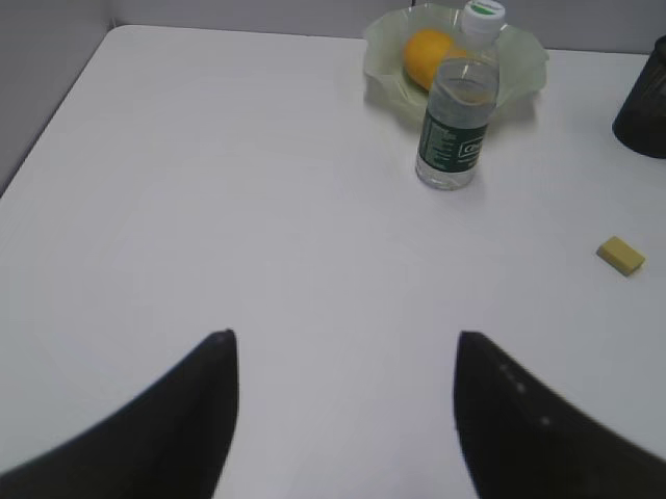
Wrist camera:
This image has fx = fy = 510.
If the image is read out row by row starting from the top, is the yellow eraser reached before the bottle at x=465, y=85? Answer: no
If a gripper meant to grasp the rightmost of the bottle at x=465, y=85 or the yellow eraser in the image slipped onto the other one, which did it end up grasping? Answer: the bottle
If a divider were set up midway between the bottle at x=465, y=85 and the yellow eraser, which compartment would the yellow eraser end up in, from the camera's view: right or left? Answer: right
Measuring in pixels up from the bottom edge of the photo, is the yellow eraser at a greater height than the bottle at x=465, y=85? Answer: no
